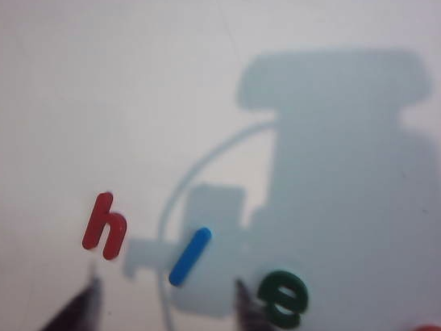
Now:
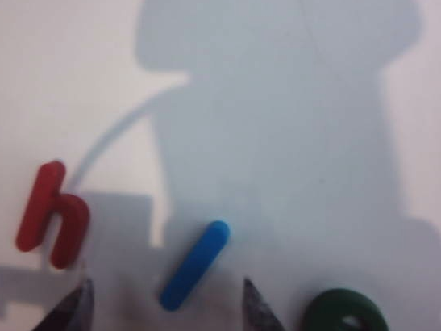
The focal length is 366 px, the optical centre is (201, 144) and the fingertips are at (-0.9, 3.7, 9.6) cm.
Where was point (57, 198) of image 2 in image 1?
[108, 214]
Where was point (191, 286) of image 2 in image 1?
[187, 271]
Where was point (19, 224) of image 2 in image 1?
[85, 231]
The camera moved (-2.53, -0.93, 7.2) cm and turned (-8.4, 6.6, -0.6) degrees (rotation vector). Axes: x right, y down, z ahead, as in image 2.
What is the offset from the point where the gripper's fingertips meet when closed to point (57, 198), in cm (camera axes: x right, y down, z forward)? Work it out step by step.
In image 1: (108, 214)
Lens distortion: small
Without the rotation = (108, 214) rotated by (8.4, -6.6, 0.6) degrees = (63, 160)
Shift in y = 160 - 198 = -38 px
Pixels from centre = 160 - 144 = 16 px
Depth = (focal length · move down - pixels from centre · move ahead) / shift = (366 · (-0.93) - 16 · 7.2) / (-38) = (-340.38 - 115.2) / (-38) = -455.58 / (-38) = 12.0 cm
Right of the camera = (x - centre x) · depth / focal length = (57 - 201) · 12.0 / 366 = -4.7 cm
Down from the camera = (y - centre y) · depth / focal length = (198 - 144) · 12.0 / 366 = 1.8 cm
From the fingertips = (right, down, depth) - fingertips = (-4.7, 1.8, 12.0) - (-0.9, 3.7, 9.6) = (-3.8, -1.9, 2.4) cm
Between the fingers? no
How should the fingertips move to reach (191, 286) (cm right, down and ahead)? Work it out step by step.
In image 1: (187, 271)
Lens distortion: small
Without the rotation = (187, 271) rotated by (8.4, -6.6, 0.6) degrees = (145, 214)
Shift in y = 214 - 286 = -72 px
Pixels from centre = 214 - 144 = 70 px
Depth = (focal length · move down - pixels from centre · move ahead) / shift = (366 · (-0.93) - 70 · 7.2) / (-72) = (-340.38 - 504) / (-72) = -844.38 / (-72) = 11.7 cm
Right of the camera = (x - centre x) · depth / focal length = (191 - 201) · 11.7 / 366 = -0.3 cm
Down from the camera = (y - centre y) · depth / focal length = (286 - 144) · 11.7 / 366 = 4.5 cm
From the fingertips = (right, down, depth) - fingertips = (-0.3, 4.5, 11.7) - (-0.9, 3.7, 9.6) = (0.6, 0.8, 2.1) cm
Between the fingers? maybe
